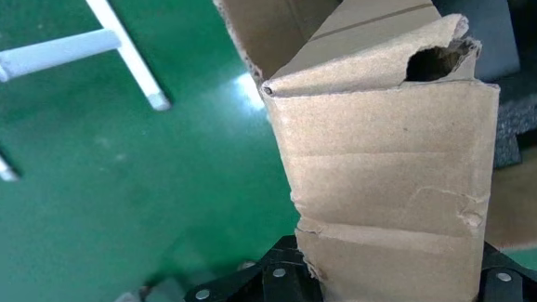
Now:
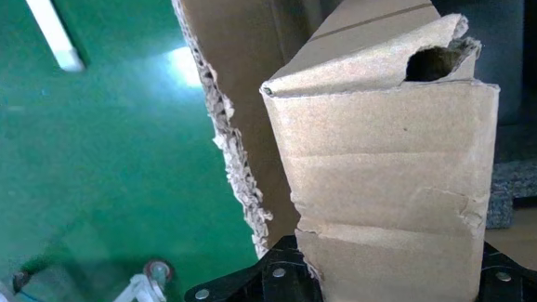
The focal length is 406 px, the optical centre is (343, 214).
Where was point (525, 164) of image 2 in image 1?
[519, 103]
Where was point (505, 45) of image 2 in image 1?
[493, 8]
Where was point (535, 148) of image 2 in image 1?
[528, 88]
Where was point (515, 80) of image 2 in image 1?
[508, 36]
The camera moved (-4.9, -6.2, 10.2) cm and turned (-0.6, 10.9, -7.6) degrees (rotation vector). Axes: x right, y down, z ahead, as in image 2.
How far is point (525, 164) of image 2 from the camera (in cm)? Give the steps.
Match in image 1: (519, 103)
Lens distortion: small
Without the rotation = (519, 103) rotated by (0.6, -10.9, 7.6) degrees = (446, 123)
Shift in x = 446 - 525 = -79 px
Pixels from centre = 446 - 343 = 103 px
Depth = (focal length * move right - pixels from centre * move ahead) / shift = (406 * (-4.9) - 103 * 10.2) / (-79) = (-1989.4 - 1050.6) / (-79) = -3040 / (-79) = 38.5 cm
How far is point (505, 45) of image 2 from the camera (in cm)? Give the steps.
Match in image 1: (493, 8)
Lens distortion: small
Without the rotation = (493, 8) rotated by (0.6, -10.9, 7.6) degrees = (435, 30)
Shift in x = 435 - 505 = -70 px
Pixels from centre = 435 - 343 = 92 px
Depth = (focal length * move right - pixels from centre * move ahead) / shift = (406 * (-4.9) - 92 * 10.2) / (-70) = (-1989.4 - 938.4) / (-70) = -2927.8 / (-70) = 41.8 cm
